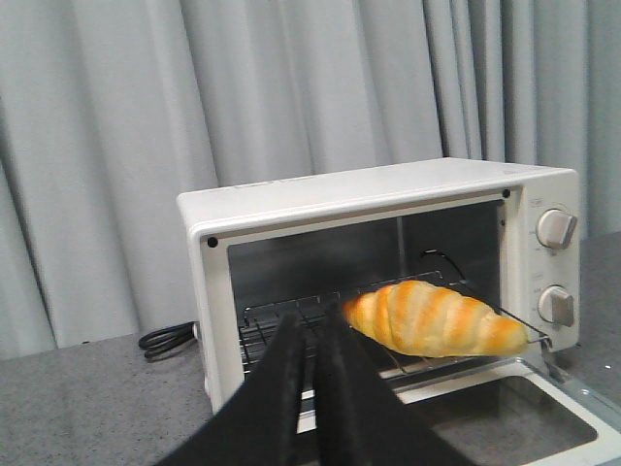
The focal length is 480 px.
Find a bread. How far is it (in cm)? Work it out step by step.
Position in the image: (417, 317)
Endpoints: (431, 356), (438, 286)
Span in the image = √((438 − 431)² + (356 − 286)²) = 70 px
Physical span ≈ 5.8 cm
Depth = focal length × physical span ÷ span in the image = 480 × 5.8 ÷ 70 = 39.8 cm
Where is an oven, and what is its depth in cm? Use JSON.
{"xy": [486, 230], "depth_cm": 47.8}
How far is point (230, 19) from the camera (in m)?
0.648
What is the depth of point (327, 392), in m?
0.088
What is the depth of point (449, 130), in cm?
80.8
